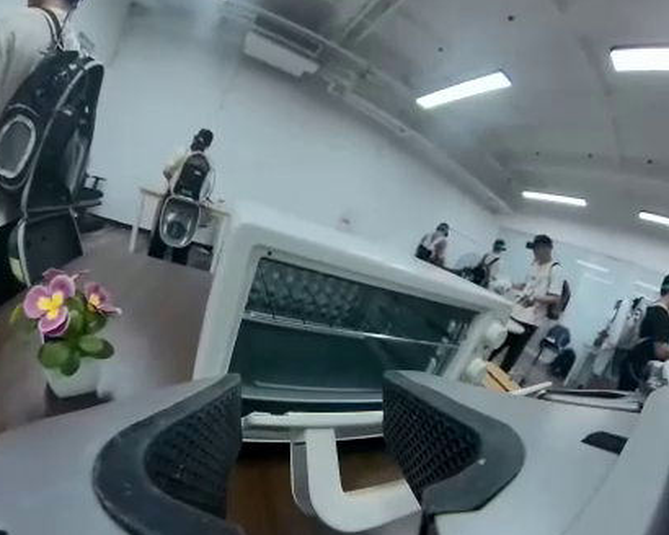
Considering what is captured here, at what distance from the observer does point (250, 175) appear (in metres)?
3.22

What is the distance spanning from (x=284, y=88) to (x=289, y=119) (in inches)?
18.55

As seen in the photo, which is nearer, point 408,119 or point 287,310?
point 287,310

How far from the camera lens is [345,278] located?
0.23m

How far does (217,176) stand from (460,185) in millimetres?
4509

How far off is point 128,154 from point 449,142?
16.545 feet

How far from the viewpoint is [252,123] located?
9.861 ft

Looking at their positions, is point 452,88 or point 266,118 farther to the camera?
point 266,118

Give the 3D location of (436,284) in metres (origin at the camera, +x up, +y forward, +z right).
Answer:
(-0.019, 0.265, 0.112)

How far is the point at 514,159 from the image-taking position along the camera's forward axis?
416.9cm

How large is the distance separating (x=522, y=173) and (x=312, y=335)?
6174 millimetres

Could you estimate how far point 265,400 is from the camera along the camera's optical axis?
0.26m

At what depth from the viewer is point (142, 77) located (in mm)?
2202

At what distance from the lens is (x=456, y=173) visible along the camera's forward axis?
441.9 centimetres

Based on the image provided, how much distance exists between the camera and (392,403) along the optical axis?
3.46 inches

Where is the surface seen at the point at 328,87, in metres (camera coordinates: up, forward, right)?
(2.482, 2.926, -0.039)

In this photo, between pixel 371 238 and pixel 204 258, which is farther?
pixel 371 238
